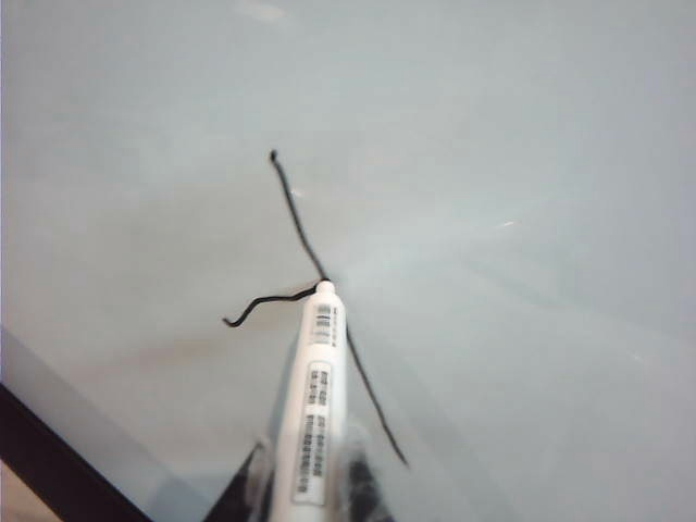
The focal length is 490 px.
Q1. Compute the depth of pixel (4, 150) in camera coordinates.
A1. Estimated at 0.253 m.

